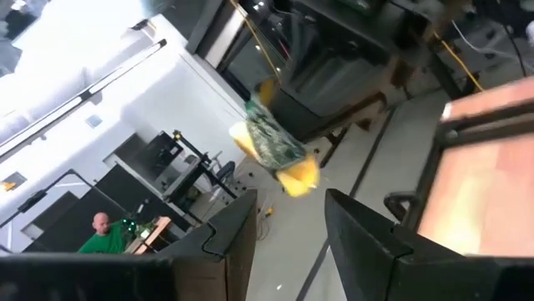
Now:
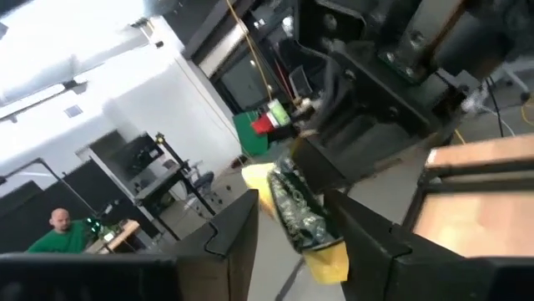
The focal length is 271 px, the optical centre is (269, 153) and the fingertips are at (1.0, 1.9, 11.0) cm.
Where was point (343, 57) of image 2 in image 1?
[303, 5]
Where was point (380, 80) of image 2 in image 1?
[336, 18]
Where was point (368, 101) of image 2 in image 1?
[333, 43]
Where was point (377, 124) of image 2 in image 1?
[346, 63]
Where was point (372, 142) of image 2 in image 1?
[341, 80]
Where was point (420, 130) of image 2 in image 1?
[382, 59]
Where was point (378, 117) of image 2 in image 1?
[344, 56]
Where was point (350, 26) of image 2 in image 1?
out of view
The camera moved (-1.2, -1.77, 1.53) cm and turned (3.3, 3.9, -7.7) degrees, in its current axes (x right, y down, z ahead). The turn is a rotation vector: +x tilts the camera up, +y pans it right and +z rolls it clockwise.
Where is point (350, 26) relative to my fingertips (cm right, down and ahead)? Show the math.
Same point in image 1: out of view, so can't triangulate
Depth by eye ≈ 16.1 cm
Right of the camera = (x − centre x) × depth ÷ focal length = (350 − 269) × 16.1 ÷ 271 = 4.8 cm
Down from the camera = (y − centre y) × depth ÷ focal length = (26 − 153) × 16.1 ÷ 271 = -7.5 cm
From the fingertips = (right, down, depth) − fingertips = (4.8, -7.5, 16.1) − (1.0, 1.9, 11.0) = (3.8, -9.4, 5.1) cm
Between the fingers? no
